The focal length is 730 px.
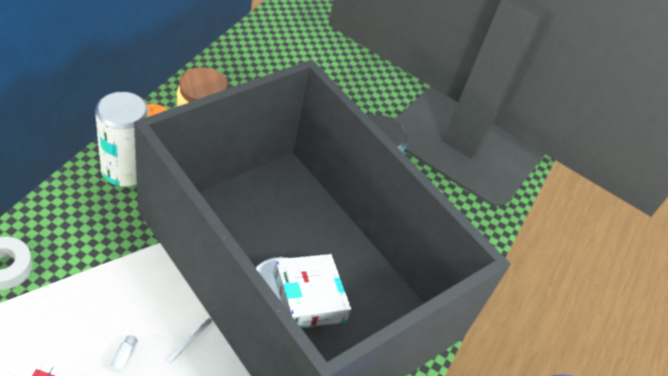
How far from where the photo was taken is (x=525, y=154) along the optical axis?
116.7 centimetres

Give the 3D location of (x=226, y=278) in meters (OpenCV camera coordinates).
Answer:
(-0.118, 0.099, 0.794)

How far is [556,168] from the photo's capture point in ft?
8.427

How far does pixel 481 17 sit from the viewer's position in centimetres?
101.7

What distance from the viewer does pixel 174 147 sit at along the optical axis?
2.979ft

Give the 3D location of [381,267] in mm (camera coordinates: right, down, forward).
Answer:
(64, 106, 984)

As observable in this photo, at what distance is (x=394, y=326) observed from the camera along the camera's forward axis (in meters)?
0.732

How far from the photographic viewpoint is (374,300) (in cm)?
94.7

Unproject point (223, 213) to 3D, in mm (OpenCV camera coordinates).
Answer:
(-151, 35, 994)

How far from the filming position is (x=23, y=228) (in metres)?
0.925

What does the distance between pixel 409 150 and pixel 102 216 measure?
18.32 inches

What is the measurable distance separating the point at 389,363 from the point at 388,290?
179 millimetres

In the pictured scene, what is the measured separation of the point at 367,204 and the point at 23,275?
0.441 m

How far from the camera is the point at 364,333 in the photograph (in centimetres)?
91.3

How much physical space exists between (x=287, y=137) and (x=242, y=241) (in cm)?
17.4

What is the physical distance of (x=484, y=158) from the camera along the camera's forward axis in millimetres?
1145
